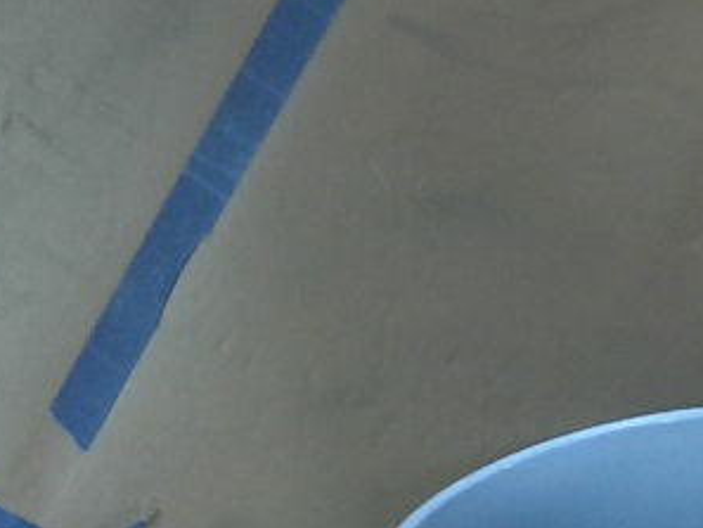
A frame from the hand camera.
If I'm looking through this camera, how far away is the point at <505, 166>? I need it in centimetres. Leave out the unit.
19.8
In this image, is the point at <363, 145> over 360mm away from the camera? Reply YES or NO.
NO
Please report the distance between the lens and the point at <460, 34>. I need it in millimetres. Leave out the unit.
197
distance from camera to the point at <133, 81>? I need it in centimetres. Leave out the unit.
20.5
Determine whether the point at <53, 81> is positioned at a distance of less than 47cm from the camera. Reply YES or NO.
YES
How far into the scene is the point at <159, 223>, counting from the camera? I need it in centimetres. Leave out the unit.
20.6
